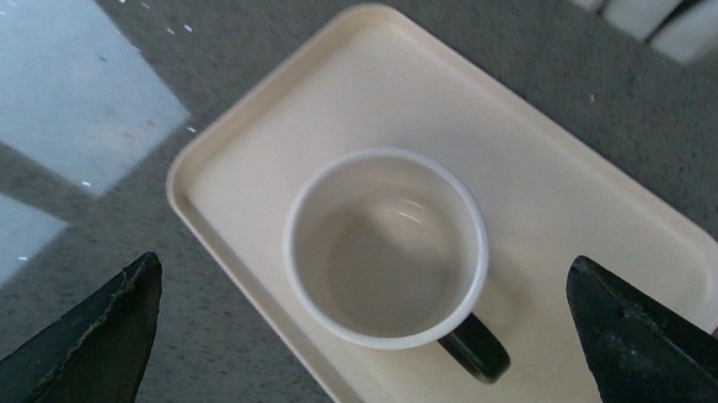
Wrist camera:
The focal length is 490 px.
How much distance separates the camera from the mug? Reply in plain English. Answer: 34.7 centimeters, roughly.
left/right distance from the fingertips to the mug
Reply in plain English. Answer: Best guess: 3.5 centimeters right.
